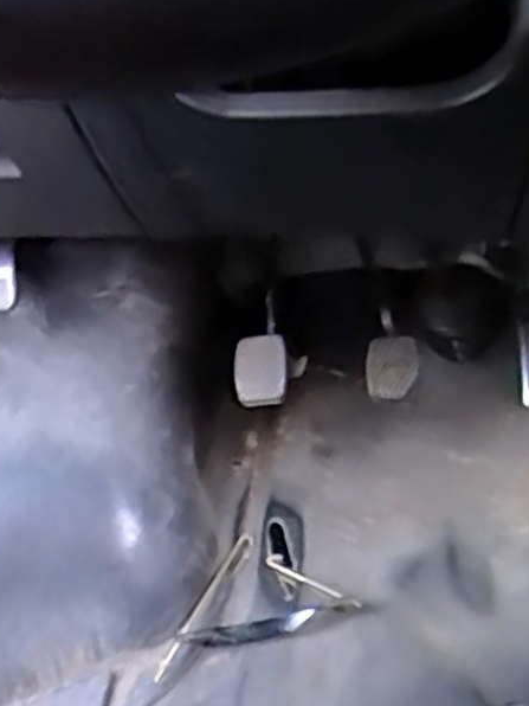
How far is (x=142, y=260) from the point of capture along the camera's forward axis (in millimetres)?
703

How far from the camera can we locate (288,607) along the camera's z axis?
0.755 meters

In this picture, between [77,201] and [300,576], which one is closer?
[77,201]

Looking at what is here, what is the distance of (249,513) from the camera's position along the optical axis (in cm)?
87.8

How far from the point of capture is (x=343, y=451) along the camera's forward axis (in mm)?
932

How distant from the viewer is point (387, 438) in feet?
3.038

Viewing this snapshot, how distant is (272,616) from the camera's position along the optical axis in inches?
29.09

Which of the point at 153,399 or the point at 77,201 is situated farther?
the point at 153,399

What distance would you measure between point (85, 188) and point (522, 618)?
0.492 metres

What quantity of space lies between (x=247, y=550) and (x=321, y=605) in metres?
0.105

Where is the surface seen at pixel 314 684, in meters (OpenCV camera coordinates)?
(0.042, 0.278, 0.684)

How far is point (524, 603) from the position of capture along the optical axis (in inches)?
28.03

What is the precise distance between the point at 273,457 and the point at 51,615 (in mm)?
320

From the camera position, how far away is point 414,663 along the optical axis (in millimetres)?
692

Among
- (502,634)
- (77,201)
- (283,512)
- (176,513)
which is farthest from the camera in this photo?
(283,512)

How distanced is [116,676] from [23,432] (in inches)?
8.96

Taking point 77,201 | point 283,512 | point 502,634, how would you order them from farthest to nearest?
point 283,512, point 502,634, point 77,201

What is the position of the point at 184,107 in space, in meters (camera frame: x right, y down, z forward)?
(-0.042, -0.128, 0.469)

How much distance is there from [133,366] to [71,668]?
273mm

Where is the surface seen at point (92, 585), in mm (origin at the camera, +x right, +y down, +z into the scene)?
(-150, 202, 720)

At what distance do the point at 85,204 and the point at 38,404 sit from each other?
0.240m

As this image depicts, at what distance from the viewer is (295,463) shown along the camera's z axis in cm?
92.3
